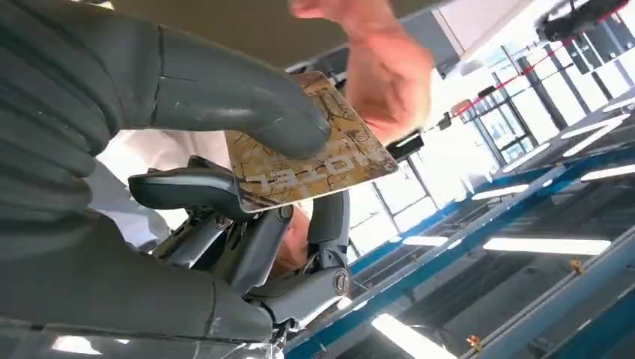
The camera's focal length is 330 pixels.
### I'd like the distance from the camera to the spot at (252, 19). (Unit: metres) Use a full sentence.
The range from the camera to the spot at (252, 19) is 0.327 metres.

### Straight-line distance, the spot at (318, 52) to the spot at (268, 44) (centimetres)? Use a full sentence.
Between the spot at (318, 52) and the spot at (268, 44), the distance is 5.0 centimetres.

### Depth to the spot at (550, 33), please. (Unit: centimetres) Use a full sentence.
The camera is separated from the spot at (550, 33) by 63.2 centimetres.

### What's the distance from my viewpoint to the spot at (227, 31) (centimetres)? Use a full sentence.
The depth of the spot at (227, 31) is 32.0 centimetres.

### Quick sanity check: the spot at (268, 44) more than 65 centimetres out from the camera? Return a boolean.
False

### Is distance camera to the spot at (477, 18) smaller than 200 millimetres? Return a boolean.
False

